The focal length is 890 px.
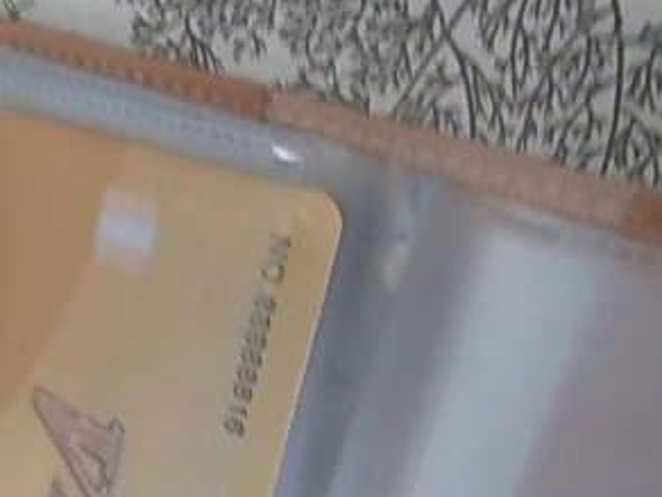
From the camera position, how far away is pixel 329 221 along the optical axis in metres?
0.11

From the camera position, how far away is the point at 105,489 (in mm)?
125

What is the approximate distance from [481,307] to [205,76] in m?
0.05

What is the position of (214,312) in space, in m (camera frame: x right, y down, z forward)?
(-0.015, 0.008, 0.116)

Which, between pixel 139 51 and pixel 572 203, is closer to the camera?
pixel 572 203

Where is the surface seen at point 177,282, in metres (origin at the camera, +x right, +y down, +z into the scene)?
(-0.021, 0.005, 0.118)

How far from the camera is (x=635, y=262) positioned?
0.10 metres

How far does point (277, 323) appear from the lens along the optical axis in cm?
11.2

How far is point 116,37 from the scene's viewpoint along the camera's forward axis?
124 mm

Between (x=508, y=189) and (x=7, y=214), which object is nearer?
(x=508, y=189)

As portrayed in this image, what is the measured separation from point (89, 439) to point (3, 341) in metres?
0.02

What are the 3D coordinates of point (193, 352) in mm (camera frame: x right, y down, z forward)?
(-18, 14, 117)

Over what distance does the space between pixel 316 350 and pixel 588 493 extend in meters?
0.04

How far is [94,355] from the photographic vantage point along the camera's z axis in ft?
0.41

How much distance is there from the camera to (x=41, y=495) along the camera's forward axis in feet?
0.43

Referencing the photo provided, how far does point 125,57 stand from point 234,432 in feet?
0.18

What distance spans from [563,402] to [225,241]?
0.149 feet

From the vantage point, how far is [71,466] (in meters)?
0.13

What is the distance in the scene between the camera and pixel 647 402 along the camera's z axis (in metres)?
0.10
